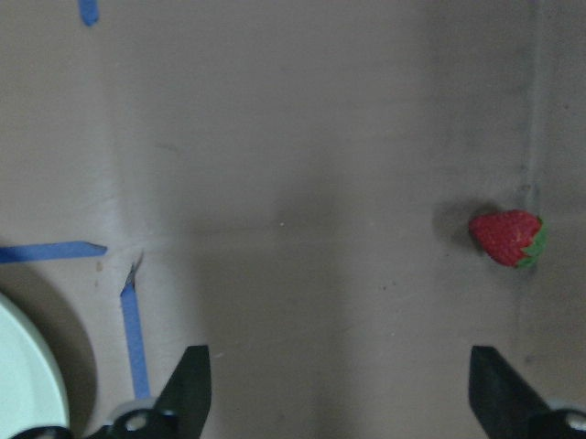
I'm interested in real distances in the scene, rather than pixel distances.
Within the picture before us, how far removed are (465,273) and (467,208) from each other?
0.042 m

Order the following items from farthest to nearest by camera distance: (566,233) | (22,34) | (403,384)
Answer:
(403,384) > (566,233) > (22,34)

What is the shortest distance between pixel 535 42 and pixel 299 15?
133mm

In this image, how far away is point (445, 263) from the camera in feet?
0.891

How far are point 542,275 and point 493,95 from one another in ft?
0.396

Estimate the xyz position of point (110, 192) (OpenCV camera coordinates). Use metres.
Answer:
(-0.114, -0.016, 0.256)

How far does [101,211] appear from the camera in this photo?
0.848 ft

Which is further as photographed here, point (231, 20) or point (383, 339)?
point (383, 339)

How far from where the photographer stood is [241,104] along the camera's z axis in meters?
0.245

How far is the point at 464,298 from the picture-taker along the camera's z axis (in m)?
0.278

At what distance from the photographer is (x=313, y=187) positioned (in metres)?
0.258

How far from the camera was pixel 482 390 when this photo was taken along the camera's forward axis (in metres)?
0.128

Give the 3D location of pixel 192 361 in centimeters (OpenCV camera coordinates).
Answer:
(-3.2, 4.3, 12.8)

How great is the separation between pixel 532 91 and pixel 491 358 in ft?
0.599

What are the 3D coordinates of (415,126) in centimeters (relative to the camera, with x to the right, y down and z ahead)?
(6.7, -5.4, 24.9)

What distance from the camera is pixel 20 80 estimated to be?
0.787 feet

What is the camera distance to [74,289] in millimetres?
270

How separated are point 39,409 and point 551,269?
0.352m

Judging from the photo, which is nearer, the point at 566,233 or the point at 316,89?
the point at 316,89

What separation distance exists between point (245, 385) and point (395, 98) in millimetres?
210

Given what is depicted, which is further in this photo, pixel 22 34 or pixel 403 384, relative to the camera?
pixel 403 384

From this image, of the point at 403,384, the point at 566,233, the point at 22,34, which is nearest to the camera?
the point at 22,34

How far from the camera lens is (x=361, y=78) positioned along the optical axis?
24.2cm
